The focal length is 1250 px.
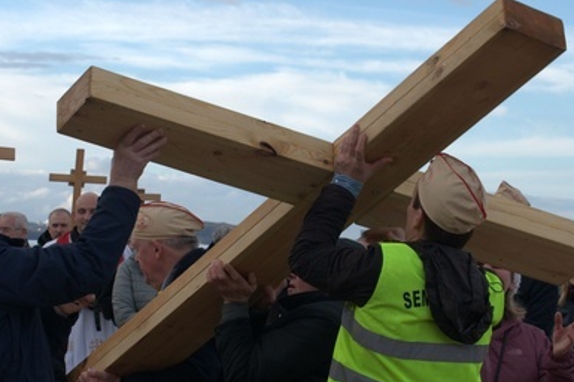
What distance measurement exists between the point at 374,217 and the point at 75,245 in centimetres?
113

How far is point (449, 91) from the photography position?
3668 mm

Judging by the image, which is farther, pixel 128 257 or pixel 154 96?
pixel 128 257

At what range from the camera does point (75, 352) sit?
29.5 feet

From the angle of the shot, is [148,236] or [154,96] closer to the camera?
[154,96]

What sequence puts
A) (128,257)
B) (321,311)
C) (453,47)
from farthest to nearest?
(128,257) > (321,311) > (453,47)

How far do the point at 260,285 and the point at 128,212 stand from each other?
76cm

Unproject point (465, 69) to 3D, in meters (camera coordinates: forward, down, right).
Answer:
(3.56, -0.34, 0.50)

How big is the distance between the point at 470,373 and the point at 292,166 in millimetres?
849

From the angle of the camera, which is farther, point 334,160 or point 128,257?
point 128,257

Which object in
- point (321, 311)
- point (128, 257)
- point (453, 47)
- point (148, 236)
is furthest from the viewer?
point (128, 257)

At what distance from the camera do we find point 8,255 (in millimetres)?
3960

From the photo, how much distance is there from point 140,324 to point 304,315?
0.76m

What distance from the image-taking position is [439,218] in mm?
3866

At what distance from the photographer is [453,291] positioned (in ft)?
12.3

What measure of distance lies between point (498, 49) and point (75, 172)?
445 inches

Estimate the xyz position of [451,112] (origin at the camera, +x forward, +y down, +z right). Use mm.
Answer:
(3799, -235, 492)

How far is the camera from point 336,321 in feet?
14.3

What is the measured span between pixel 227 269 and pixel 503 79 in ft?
4.00

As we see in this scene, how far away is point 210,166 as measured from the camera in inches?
159

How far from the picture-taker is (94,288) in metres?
3.97

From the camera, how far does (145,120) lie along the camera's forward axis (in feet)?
12.2

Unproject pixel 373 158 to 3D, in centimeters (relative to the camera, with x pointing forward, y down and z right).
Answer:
(399, -10, 27)
